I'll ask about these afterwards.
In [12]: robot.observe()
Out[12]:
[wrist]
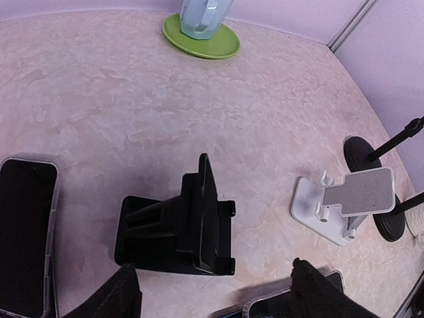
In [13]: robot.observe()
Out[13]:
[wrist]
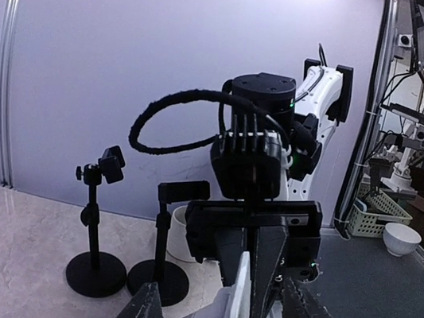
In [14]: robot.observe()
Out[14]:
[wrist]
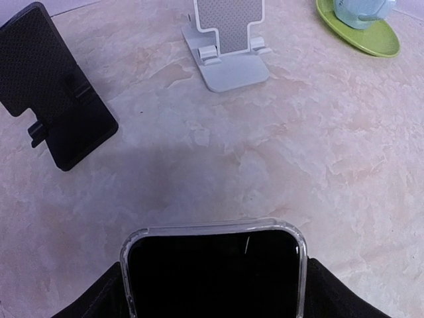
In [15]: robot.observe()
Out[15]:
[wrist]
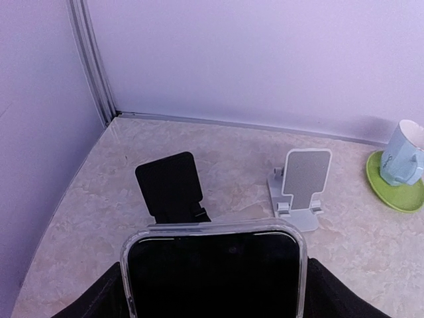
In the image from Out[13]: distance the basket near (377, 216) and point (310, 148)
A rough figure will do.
It's about 0.56 meters.
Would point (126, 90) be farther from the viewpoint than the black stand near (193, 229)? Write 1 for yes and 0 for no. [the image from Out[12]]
1
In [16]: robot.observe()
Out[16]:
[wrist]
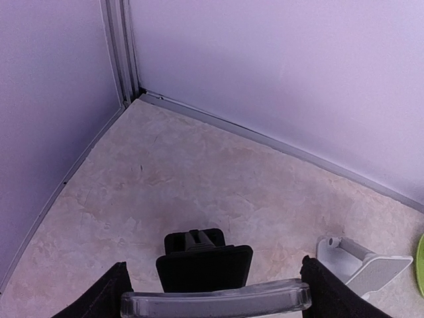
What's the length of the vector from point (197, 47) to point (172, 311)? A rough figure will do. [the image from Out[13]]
0.55 meters or so.
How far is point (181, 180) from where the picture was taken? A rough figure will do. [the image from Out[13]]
Maybe 0.73 meters.
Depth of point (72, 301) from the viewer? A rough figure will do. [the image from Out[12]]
Maybe 0.16 meters.
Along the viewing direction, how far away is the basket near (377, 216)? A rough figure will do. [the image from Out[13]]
Depth: 0.69 meters.
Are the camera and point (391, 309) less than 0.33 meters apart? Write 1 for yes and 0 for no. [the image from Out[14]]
1
